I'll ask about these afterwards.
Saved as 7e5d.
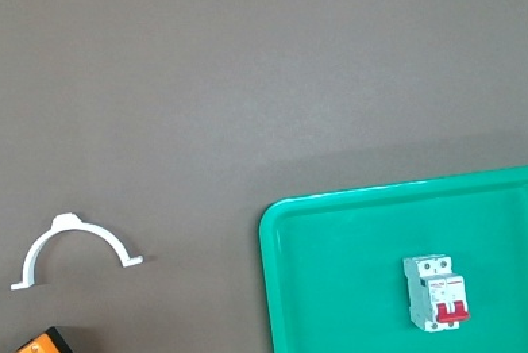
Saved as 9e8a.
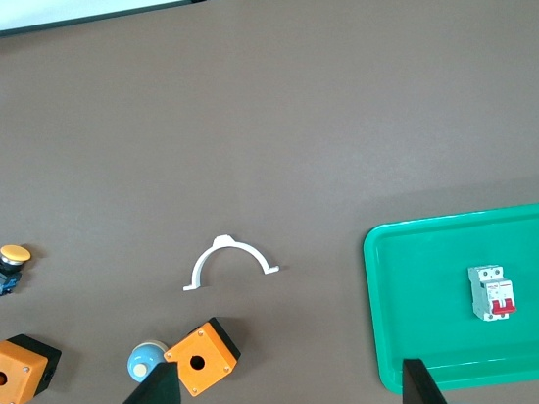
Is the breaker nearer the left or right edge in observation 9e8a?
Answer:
right
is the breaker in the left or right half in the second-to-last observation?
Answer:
right
